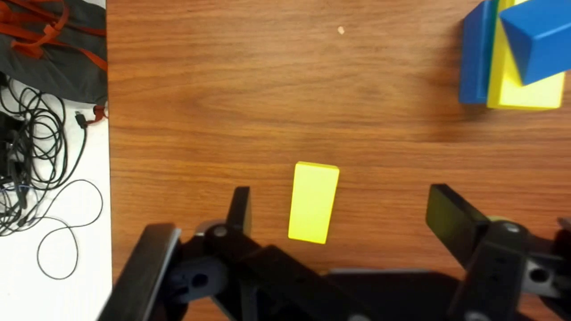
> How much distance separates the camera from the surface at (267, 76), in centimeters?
26 centimeters
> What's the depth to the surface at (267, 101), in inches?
10 inches
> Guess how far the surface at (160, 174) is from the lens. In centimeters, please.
28 centimeters
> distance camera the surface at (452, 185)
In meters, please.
0.25 meters
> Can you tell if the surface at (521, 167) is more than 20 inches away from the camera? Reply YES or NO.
NO
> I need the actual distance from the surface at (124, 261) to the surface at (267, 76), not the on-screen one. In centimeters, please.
21 centimeters
